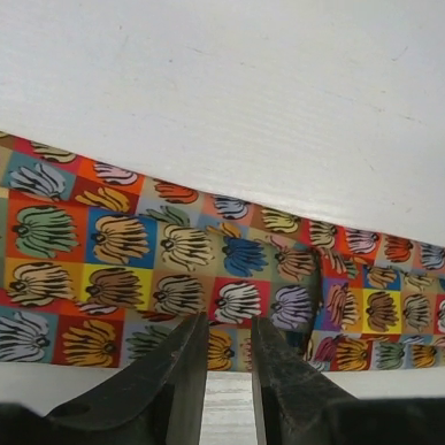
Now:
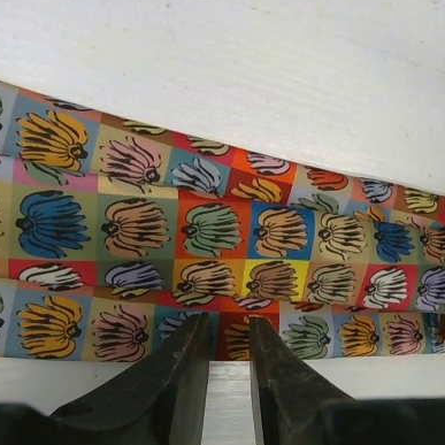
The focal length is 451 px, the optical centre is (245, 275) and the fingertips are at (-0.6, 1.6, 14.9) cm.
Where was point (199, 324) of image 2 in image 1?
[196, 325]
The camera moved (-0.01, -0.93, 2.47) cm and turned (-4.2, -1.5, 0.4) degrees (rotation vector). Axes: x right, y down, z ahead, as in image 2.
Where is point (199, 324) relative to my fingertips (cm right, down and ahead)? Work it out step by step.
Match in image 1: (196, 325)
Lens distortion: small
With the camera's turn undone = (196, 325) rotated by (4.2, 1.5, -0.4) degrees = (208, 292)
Parallax in y = 292 - 324 = -32 px
Pixels from centre = 292 - 275 = 17 px
Depth = (focal length * move down - pixels from centre * move ahead) / parallax = (451 * (-0.93) - 17 * 2.47) / (-32) = (-419.43 - 41.99) / (-32) = -461.42 / (-32) = 14.4 cm
Right of the camera = (x - centre x) * depth / focal length = (199 - 245) * 14.4 / 451 = -1.5 cm
Down from the camera = (y - centre y) * depth / focal length = (324 - 275) * 14.4 / 451 = 1.6 cm
From the fingertips = (right, down, depth) - fingertips = (-1.5, 1.6, 14.4) - (-0.6, 1.6, 14.9) = (-0.9, 0.0, -0.5) cm
Would closing now pinch that exact spot? yes
